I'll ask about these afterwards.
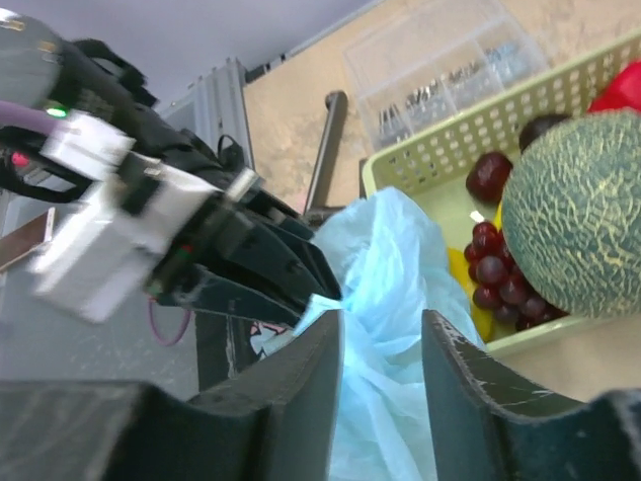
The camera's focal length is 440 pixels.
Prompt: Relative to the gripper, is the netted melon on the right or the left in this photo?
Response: right

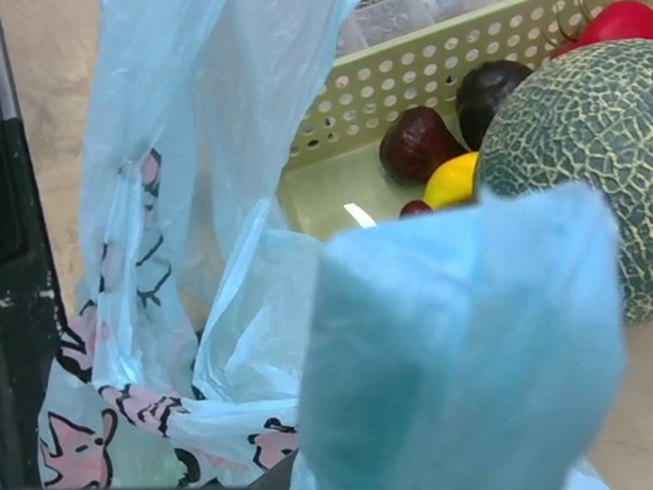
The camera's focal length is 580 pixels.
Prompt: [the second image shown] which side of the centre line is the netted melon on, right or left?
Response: right

